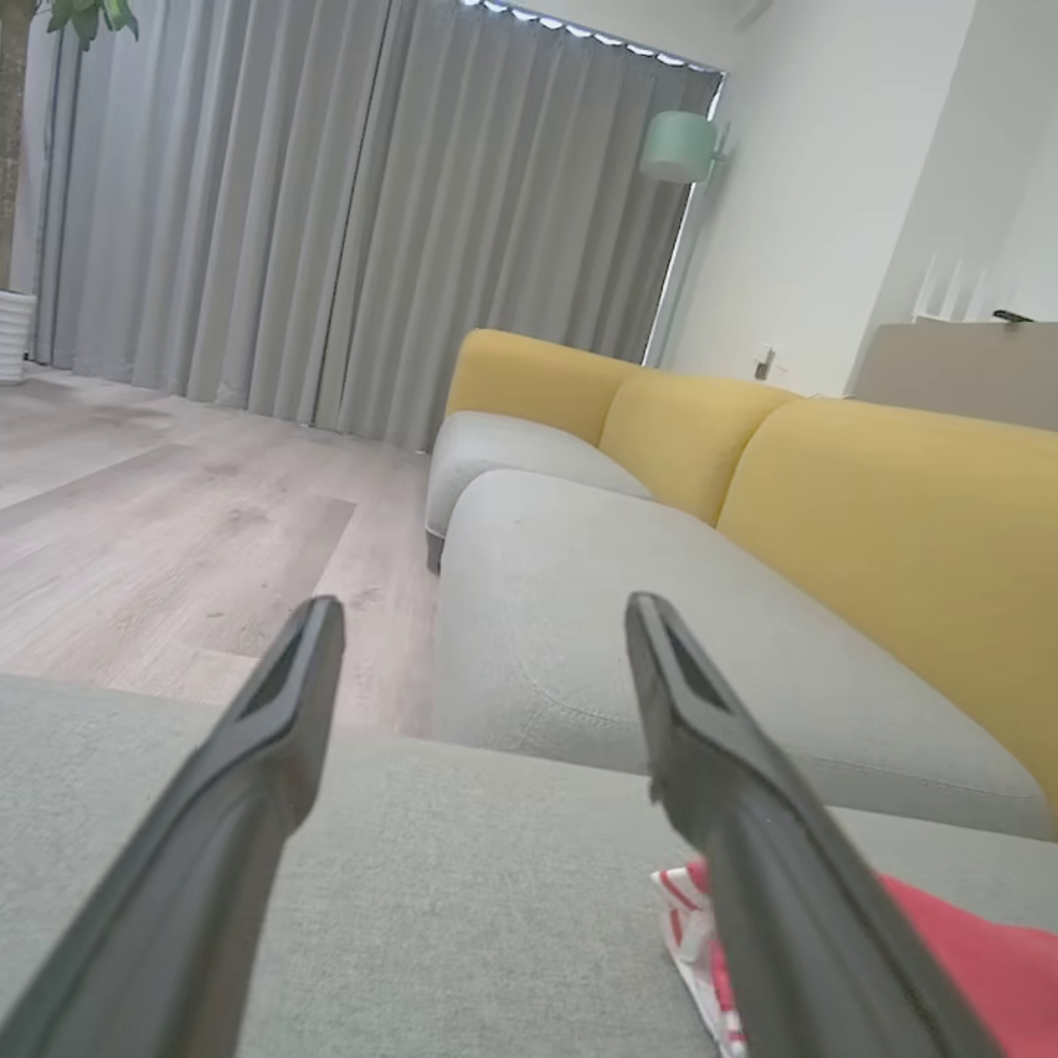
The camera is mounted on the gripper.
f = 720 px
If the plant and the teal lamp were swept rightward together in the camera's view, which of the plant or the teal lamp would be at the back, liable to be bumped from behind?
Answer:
the plant
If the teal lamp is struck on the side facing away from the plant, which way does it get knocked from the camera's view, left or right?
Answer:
left
